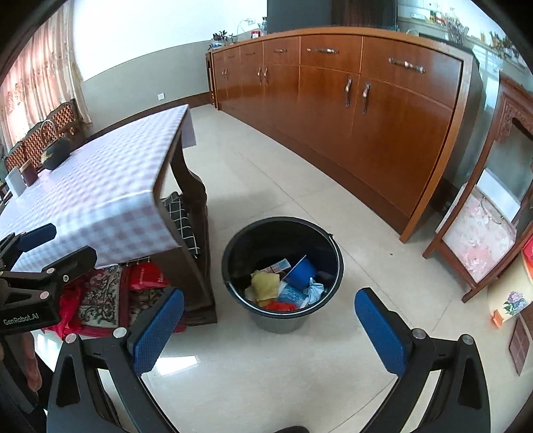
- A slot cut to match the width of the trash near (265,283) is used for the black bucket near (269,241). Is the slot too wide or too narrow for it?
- too narrow
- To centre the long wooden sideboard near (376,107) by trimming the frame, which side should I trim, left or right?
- left
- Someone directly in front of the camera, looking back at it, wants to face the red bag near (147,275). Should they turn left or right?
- right
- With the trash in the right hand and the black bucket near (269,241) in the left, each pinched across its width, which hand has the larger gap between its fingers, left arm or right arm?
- left arm
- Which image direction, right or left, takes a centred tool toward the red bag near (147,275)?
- left
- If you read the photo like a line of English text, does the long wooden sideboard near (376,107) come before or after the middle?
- after
